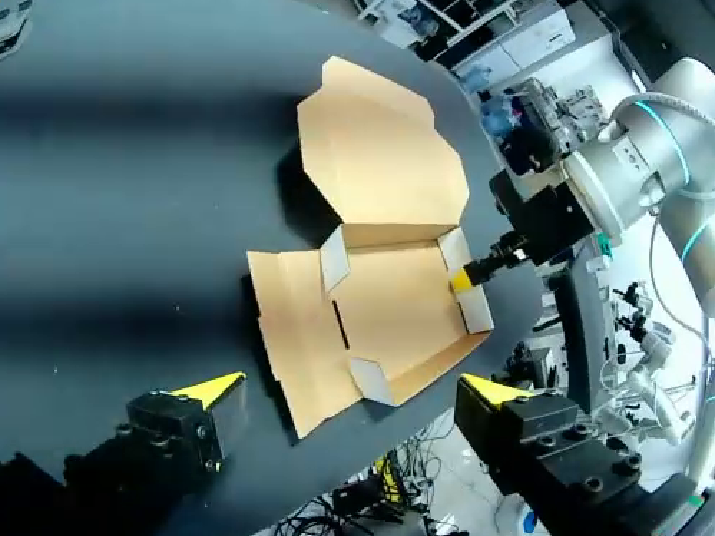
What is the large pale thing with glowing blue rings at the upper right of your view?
a robot arm
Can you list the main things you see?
cardboard box, table, robot arm, yellow-tipped gripper fingers, cables
For this image, determine the depth of the point at column 373, row 314. Reply in plain English.
It's about 11.3 inches away.
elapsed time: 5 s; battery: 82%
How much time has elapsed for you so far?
5 s
Please compare the spot at column 271, row 360 and the spot at column 348, row 434 and say which is nearer to the camera. Reply in plain English.
Closer: the spot at column 271, row 360
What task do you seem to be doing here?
folding or assembling a cardboard box
